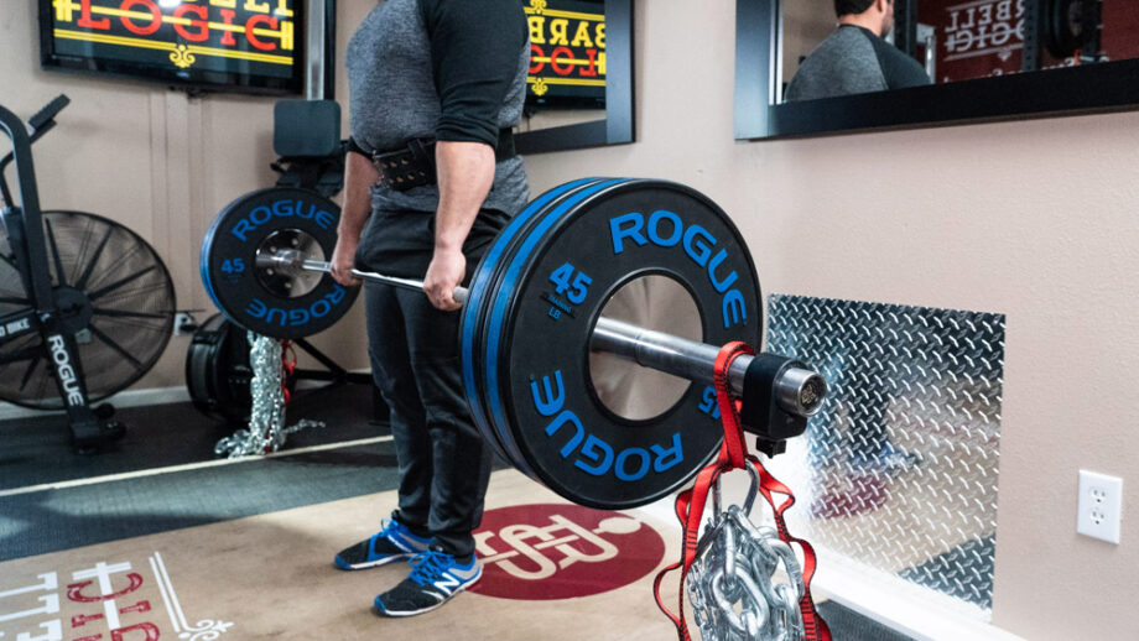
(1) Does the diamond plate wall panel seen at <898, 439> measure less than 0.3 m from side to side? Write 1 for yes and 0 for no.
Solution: 0
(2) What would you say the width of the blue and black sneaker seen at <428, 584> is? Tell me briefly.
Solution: 0.11 m wide.
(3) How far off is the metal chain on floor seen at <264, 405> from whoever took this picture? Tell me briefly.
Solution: About 3.46 m from the camera.
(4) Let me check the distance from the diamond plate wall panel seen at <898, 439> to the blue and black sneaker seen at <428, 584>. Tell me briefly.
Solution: Just about 1.02 m.
